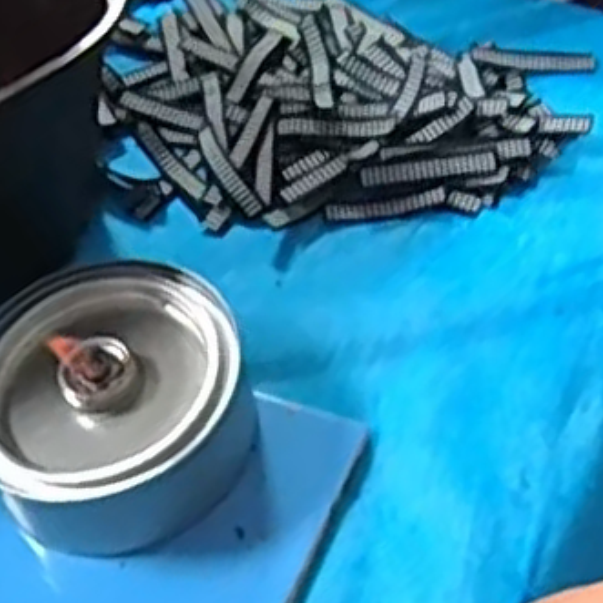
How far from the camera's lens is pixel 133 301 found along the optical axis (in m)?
0.374

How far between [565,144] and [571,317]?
81 mm

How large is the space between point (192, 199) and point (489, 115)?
0.118 m

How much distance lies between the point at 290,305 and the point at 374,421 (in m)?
0.057

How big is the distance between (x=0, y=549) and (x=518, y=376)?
169mm

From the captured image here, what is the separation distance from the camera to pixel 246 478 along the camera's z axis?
36.6 centimetres

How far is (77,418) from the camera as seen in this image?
0.356 meters

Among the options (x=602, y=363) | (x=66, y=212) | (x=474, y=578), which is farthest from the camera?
(x=66, y=212)

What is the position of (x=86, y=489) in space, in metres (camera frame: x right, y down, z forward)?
(-0.059, 0.051, 0.334)

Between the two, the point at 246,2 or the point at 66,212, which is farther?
the point at 246,2

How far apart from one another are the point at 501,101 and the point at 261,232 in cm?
10.4

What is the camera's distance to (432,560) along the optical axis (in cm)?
34.5

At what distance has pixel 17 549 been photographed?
368 mm

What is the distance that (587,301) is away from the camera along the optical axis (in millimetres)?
396

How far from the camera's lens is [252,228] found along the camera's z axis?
0.440 metres

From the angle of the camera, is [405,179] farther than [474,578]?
Yes

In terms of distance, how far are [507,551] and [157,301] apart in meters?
0.131

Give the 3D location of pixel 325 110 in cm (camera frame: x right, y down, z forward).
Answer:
(0.9, -7.4, 45.3)

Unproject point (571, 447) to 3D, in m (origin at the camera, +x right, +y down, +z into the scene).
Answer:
(0.084, 0.045, 0.366)

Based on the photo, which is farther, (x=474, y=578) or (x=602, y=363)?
(x=602, y=363)

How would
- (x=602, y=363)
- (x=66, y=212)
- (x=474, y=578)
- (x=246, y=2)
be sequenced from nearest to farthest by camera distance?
1. (x=474, y=578)
2. (x=602, y=363)
3. (x=66, y=212)
4. (x=246, y=2)

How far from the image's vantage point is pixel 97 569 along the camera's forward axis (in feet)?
1.168

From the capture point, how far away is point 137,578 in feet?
1.153
